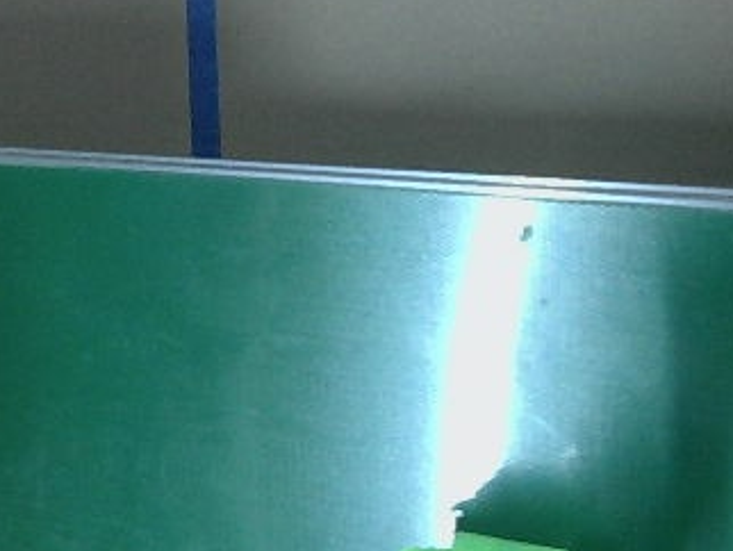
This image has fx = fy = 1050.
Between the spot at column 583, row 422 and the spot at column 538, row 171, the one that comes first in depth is the spot at column 583, row 422.
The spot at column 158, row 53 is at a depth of 31.3 cm.
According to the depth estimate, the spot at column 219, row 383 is 23.6 cm from the camera.
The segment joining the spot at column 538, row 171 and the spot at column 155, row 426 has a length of 10.9 cm.
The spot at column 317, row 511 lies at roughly 22.9 cm from the camera.
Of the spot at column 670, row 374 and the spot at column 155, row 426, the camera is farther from the spot at column 155, row 426.
